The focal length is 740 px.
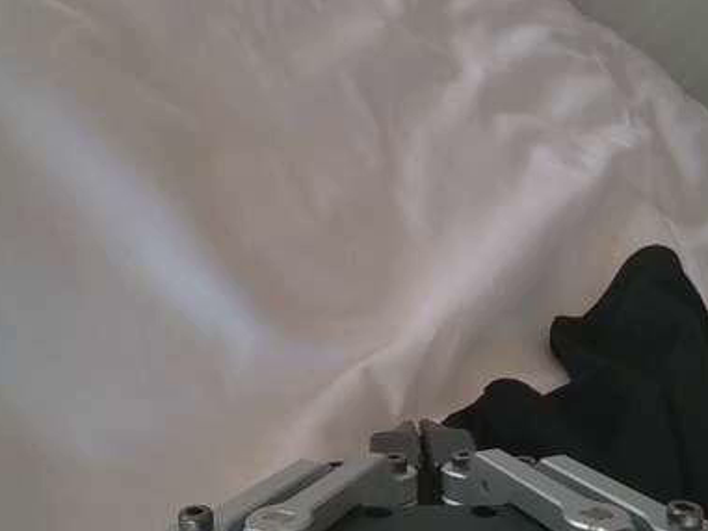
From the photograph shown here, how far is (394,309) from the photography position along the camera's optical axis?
0.909 feet

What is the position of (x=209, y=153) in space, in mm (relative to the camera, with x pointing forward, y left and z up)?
(266, 52, 40)

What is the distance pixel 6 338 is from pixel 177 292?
0.054 m

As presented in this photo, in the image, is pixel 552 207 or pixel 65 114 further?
pixel 552 207

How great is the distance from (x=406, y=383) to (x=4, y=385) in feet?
0.396

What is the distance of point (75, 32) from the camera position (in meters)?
0.245

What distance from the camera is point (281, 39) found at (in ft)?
1.226

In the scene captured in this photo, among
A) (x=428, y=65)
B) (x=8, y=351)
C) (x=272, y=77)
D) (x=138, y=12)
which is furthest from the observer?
(x=428, y=65)

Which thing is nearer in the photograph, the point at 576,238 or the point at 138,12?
the point at 138,12

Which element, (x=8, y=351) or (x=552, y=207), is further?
(x=552, y=207)

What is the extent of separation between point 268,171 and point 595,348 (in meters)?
0.161

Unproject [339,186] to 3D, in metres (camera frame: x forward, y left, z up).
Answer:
(0.325, 0.006, 0.035)

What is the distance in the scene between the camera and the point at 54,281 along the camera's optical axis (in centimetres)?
18.1

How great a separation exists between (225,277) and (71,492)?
8.7 centimetres

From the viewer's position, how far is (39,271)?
0.179 m

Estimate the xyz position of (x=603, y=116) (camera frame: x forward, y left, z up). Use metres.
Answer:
(0.679, -0.233, 0.140)

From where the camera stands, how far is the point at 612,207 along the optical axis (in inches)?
19.20

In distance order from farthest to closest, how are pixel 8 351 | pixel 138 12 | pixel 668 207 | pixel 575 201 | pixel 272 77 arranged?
pixel 668 207, pixel 575 201, pixel 272 77, pixel 138 12, pixel 8 351

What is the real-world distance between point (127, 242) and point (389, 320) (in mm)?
102

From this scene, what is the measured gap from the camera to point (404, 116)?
41.7cm

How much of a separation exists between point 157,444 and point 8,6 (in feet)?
0.467

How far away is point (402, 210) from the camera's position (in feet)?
1.150

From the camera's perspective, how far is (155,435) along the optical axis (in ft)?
0.584
